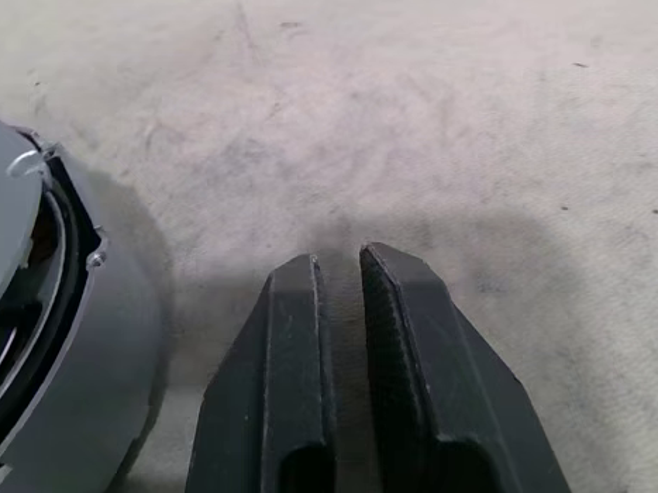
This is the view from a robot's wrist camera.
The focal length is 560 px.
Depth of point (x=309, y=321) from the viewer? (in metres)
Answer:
Close to 0.071 metres.
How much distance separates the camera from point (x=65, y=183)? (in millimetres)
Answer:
That's 97 millimetres.
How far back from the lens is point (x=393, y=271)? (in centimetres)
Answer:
It's about 8.8 centimetres away.
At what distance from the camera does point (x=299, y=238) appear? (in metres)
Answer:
0.118 metres from the camera.
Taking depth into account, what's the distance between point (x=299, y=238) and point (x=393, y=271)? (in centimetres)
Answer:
That's roughly 3.5 centimetres.
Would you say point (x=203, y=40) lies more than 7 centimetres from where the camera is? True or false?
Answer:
True.
